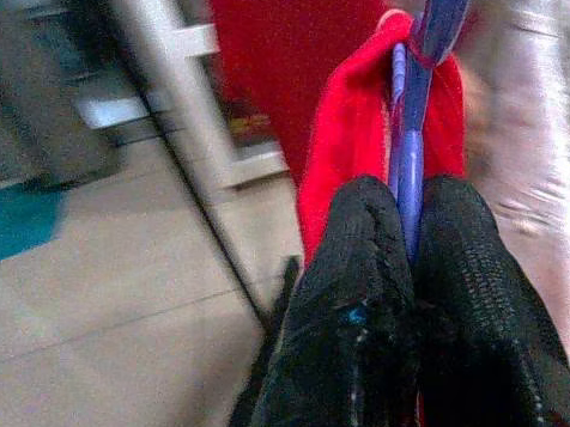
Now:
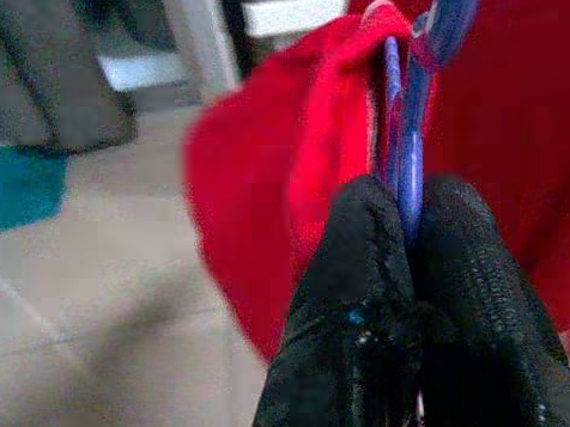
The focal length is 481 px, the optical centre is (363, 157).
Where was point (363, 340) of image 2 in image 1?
on the gripper
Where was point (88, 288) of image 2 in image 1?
[86, 295]
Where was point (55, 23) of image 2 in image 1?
[37, 70]
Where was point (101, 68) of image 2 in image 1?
[87, 110]
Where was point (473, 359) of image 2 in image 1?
on the gripper
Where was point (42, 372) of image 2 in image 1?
[50, 369]
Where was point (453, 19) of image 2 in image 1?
on the gripper
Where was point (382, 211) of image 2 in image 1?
on the gripper
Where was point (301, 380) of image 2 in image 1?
on the gripper
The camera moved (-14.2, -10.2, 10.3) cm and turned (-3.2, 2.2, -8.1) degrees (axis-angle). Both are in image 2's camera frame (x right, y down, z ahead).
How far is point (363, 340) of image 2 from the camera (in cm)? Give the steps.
Match in image 1: it moves with the camera, so can't triangulate
Depth ≈ 5.6 cm
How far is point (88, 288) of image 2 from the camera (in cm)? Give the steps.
Match in image 1: (86, 295)
Lens distortion: small
Without the rotation = (86, 295) rotated by (3.2, -2.2, 8.1) degrees = (49, 227)
Disparity in y = 227 - 288 = -61 px
Pixels from centre = 227 - 157 = 70 px
Depth = (focal length · move down - pixels from centre · move ahead) / disparity = (481 · (-10.2) - 70 · 10.3) / (-61) = (-4906.2 - 721) / (-61) = -5627.2 / (-61) = 92.2 cm
